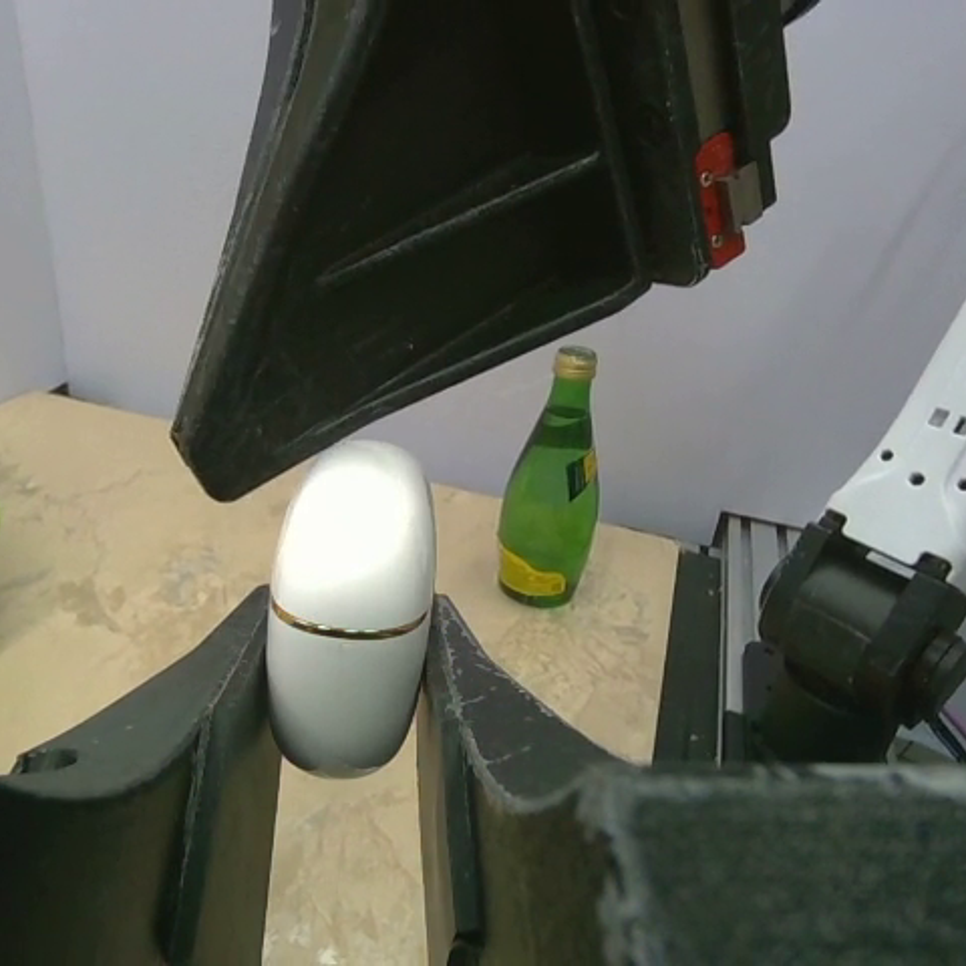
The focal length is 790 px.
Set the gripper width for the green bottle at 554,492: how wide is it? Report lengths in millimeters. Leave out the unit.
59

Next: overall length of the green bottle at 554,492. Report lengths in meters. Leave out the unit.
0.186

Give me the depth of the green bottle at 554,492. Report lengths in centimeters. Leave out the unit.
53.1

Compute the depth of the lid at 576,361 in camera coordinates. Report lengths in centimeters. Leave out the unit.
50.8

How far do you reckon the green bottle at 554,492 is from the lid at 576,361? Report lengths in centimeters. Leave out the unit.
8.8

